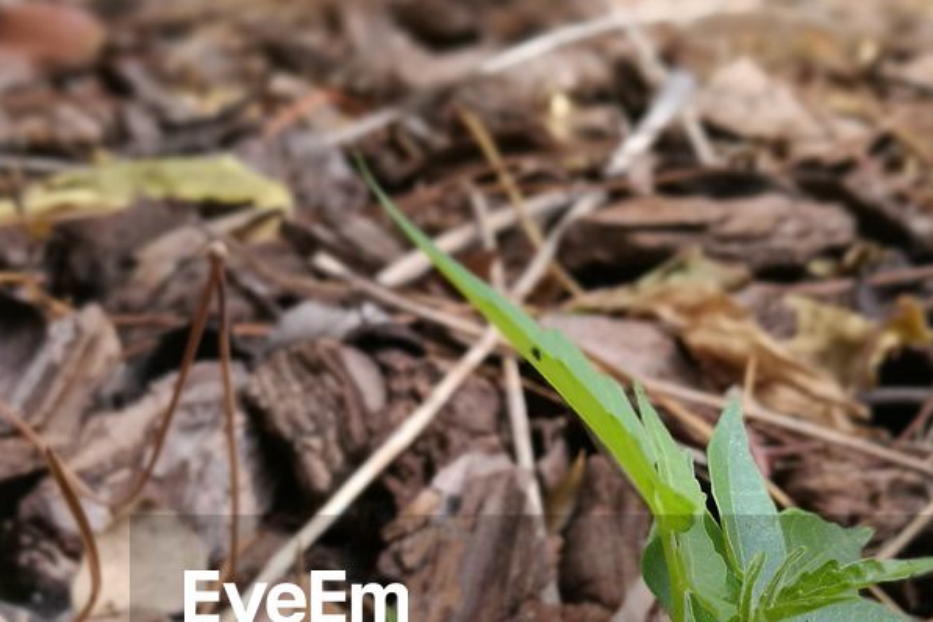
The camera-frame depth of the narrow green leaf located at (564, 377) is 25.1 cm.
